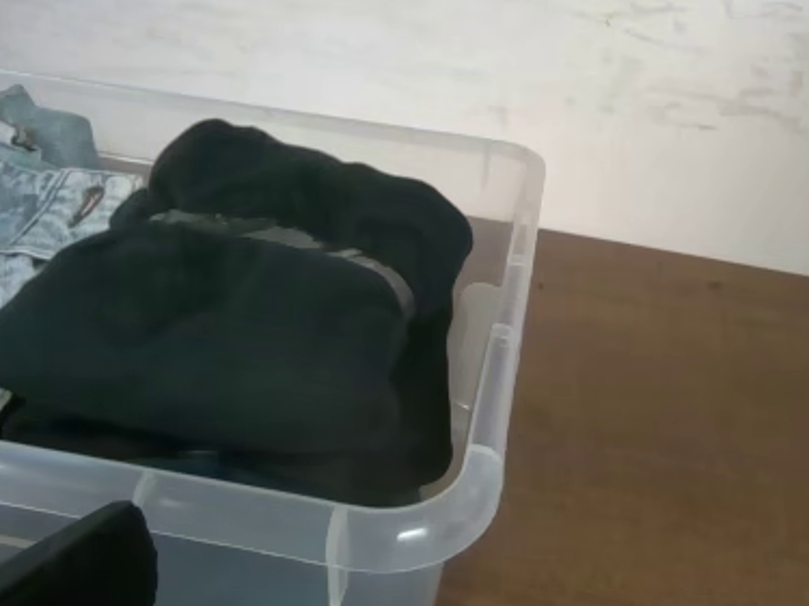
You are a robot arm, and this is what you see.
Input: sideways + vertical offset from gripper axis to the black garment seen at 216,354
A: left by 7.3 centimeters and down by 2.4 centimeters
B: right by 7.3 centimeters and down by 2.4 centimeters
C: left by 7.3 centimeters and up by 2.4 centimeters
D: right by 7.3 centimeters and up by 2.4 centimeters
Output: A
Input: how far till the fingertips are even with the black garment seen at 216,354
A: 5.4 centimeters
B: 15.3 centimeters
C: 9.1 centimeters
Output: C
